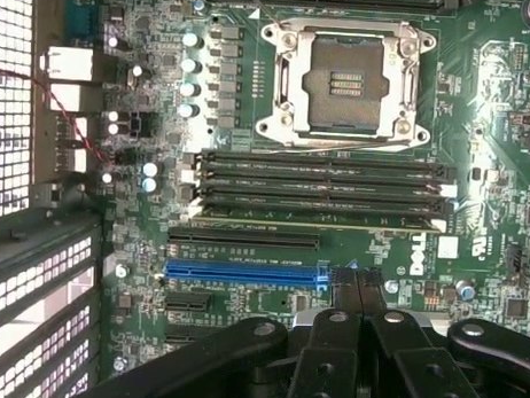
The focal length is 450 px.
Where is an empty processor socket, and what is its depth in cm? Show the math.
Location: (343, 78)
Opposite edges: (275, 81), (418, 87)
Span in pixels = √((418 - 275)² + (87 - 81)²) = 143 px
Actual span ≈ 8.4 cm
Depth = focal length × actual span / span in pixels = 450 × 8.4 / 143 = 26.4 cm
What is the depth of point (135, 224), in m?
0.274
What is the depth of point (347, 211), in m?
0.272
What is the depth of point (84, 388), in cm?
26.2
